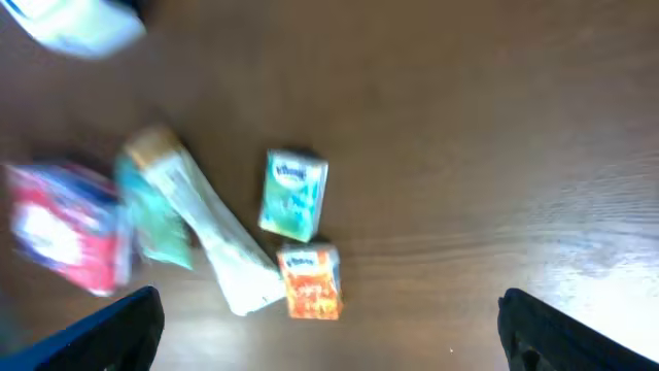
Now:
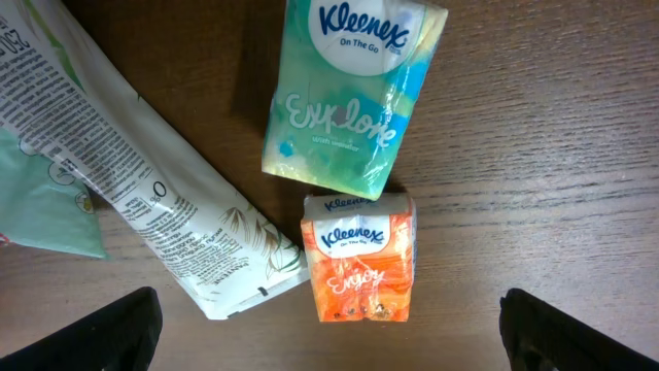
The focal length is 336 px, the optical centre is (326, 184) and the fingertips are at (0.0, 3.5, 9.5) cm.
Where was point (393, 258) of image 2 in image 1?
[322, 277]
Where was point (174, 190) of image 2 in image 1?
[224, 234]
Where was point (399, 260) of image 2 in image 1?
[325, 278]
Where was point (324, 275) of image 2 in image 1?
[290, 284]
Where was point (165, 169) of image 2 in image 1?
[221, 225]
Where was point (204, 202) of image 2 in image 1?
[236, 241]
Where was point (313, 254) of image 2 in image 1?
[283, 271]
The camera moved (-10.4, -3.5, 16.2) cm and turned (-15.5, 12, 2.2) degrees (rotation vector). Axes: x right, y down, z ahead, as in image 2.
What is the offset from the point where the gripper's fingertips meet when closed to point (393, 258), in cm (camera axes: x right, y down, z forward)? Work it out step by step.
Match in image 1: (322, 277)
Lens distortion: small
Without the rotation = (322, 277) rotated by (15.5, -12, -2.2) degrees = (253, 186)
Disparity in x = 253 - 393 = -140 px
Pixels from centre = 253 - 326 = -73 px
Depth = (focal length * move right - pixels from centre * move ahead) / disparity = (336 * (-10.4) - (-73) * 16.2) / (-140) = (-3494.4 - (-1182.6)) / (-140) = -2311.8 / (-140) = 16.5 cm
Right of the camera = (x - centre x) * depth / focal length = (393 - 326) * 16.5 / 336 = 3.3 cm
Down from the camera = (y - centre y) * depth / focal length = (258 - 184) * 16.5 / 336 = 3.6 cm
From the fingertips = (right, down, depth) - fingertips = (3.3, 3.6, 16.5) - (0.0, 3.5, 9.5) = (3.3, 0.1, 7.0) cm
Would the fingertips close on that exact spot? no
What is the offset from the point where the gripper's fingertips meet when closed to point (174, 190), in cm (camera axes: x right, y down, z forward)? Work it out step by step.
Match in image 1: (224, 234)
Lens distortion: small
Without the rotation = (224, 234) rotated by (15.5, -12, -2.2) degrees = (142, 148)
Disparity in y = 148 - 190 = -42 px
Pixels from centre = 148 - 184 = -36 px
Depth = (focal length * move down - pixels from centre * move ahead) / disparity = (336 * (-3.5) - (-36) * 16.2) / (-42) = (-1176 - (-583.2)) / (-42) = -592.8 / (-42) = 14.1 cm
Right of the camera = (x - centre x) * depth / focal length = (174 - 326) * 14.1 / 336 = -6.4 cm
Down from the camera = (y - centre y) * depth / focal length = (190 - 184) * 14.1 / 336 = 0.3 cm
From the fingertips = (right, down, depth) - fingertips = (-6.4, 0.3, 14.1) - (0.0, 3.5, 9.5) = (-6.4, -3.2, 4.6) cm
Would the fingertips close on that exact spot? no
